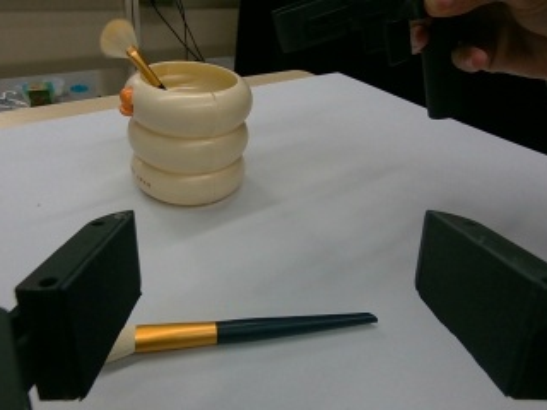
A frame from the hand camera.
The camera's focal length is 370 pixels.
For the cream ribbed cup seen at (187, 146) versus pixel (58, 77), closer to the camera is the cream ribbed cup seen at (187, 146).
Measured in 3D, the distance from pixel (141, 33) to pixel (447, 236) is 172.4 cm.
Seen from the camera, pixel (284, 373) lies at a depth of 20.8 cm.
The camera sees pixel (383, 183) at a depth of 39.6 cm.
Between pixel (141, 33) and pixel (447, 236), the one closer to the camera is pixel (447, 236).
